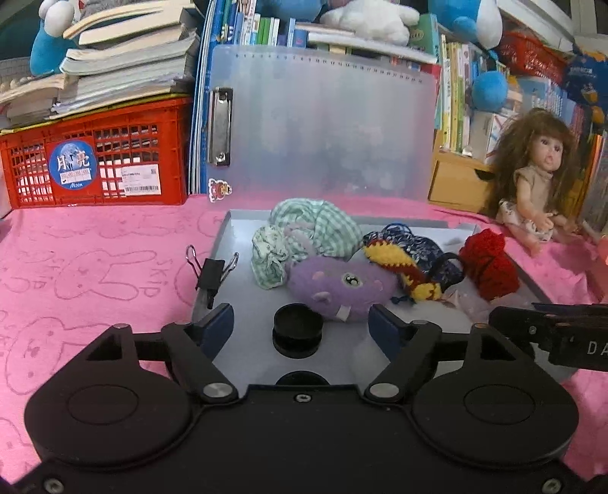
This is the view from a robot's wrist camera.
Of the two, the black disc and the grey tray, which one is farther back?
a: the grey tray
b: the black disc
a
What's the distance from my viewpoint to the tabletop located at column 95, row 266?
a: 11 centimetres
b: 22 centimetres
b
what length is the purple plush
a: 8 centimetres
b: 6 centimetres
c: 12 centimetres
d: 4 centimetres
a
